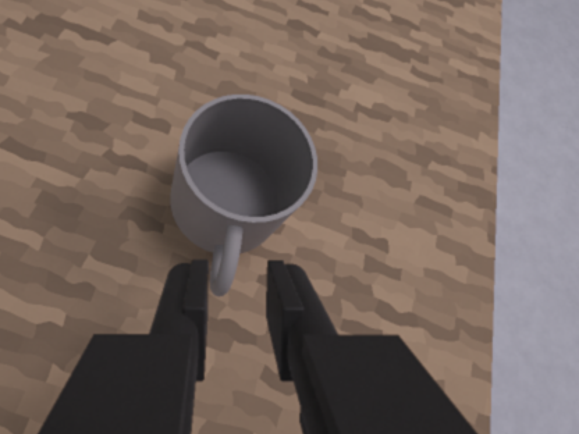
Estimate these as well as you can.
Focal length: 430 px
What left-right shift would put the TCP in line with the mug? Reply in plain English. Laterally, the mug lies away from the gripper tips by 10 mm right.
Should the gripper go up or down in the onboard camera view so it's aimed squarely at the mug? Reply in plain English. Per the wrist feed, pointing the jaws at the mug needs a move up.
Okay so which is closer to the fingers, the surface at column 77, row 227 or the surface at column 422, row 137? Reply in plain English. Considering the surface at column 77, row 227 and the surface at column 422, row 137, the one nearest the gripper tips turns out to be the surface at column 77, row 227.
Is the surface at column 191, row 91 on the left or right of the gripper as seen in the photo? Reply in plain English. The surface at column 191, row 91 is positioned to the gripper's left.
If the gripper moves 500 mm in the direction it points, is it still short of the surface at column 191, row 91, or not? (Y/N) N.
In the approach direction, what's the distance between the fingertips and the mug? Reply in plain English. The forward offset of the mug from the gripper's fingertips along the gripper's axis is 178 mm.
